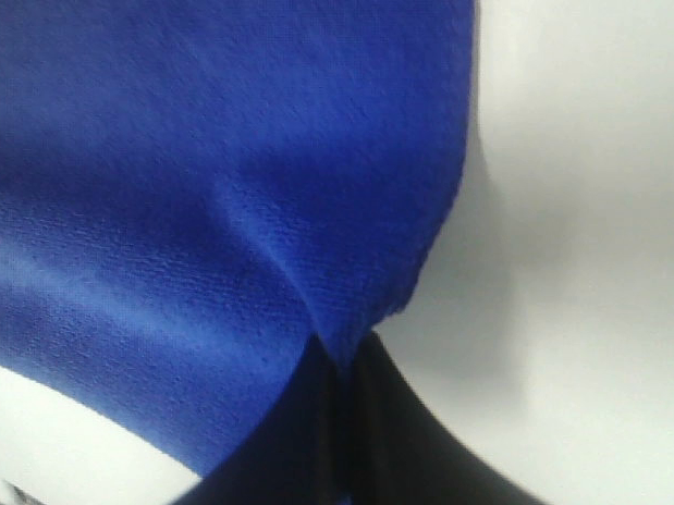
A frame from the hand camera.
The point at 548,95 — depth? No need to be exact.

11 cm

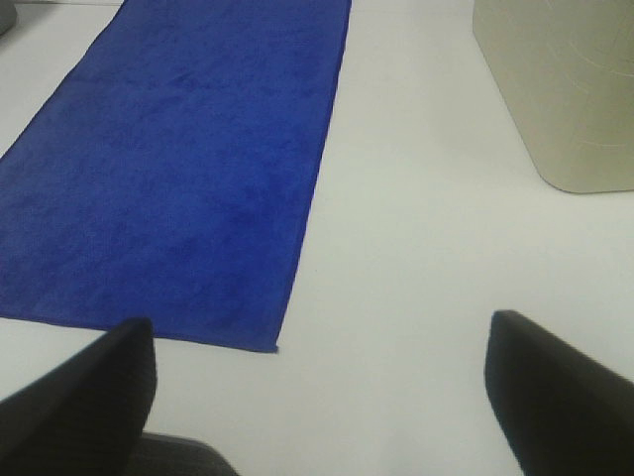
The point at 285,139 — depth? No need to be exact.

52 cm

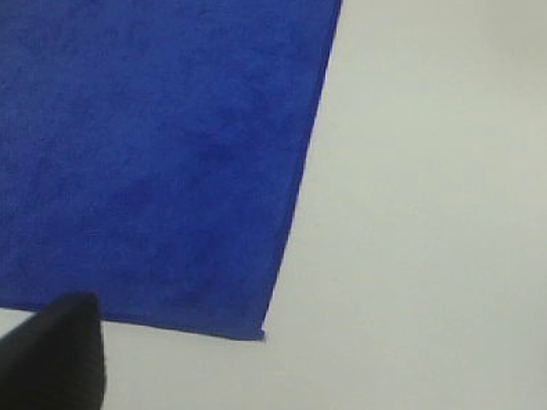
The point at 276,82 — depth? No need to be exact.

49 cm

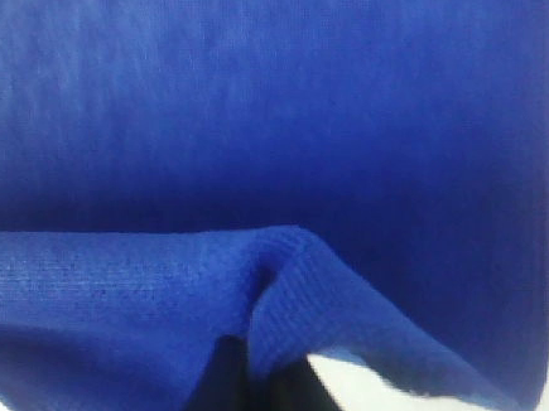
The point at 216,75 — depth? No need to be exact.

21 cm

